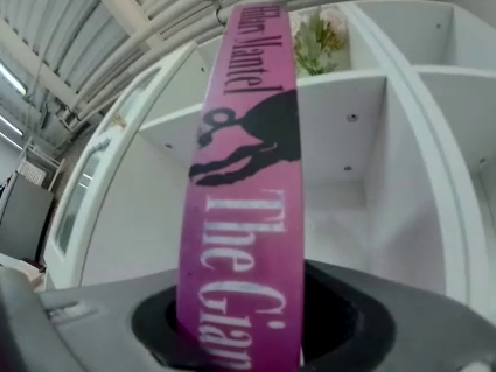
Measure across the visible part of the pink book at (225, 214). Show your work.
Real size ≈ 4.4 cm
Edge pixels: (183, 214), (304, 214)
Size in the image = 304 − 183 = 121 px
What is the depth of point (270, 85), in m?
0.08
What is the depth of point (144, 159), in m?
0.30
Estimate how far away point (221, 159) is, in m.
0.07
